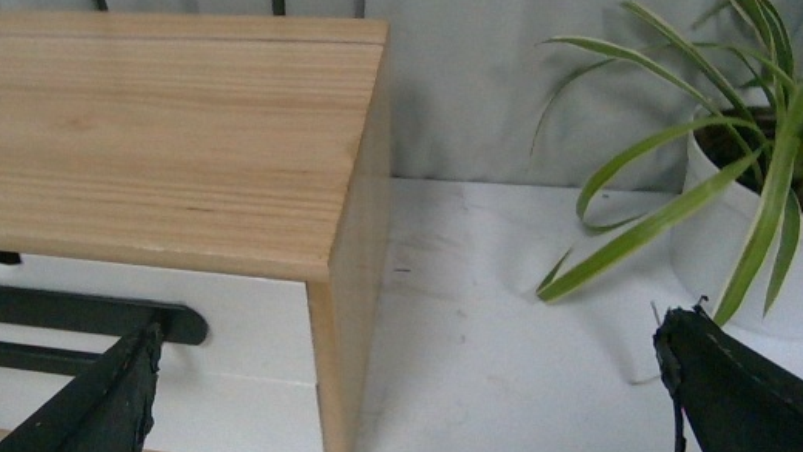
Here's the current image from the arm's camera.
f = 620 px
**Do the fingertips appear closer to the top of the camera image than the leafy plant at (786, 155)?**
No.

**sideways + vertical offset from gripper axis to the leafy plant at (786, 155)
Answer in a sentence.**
Aligning the claw with the leafy plant at (786, 155) in the gripper's frame takes 277 millimetres right and 103 millimetres down.

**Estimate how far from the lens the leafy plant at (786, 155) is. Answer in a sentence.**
From the viewpoint of this photo, the leafy plant at (786, 155) is 385 millimetres away.

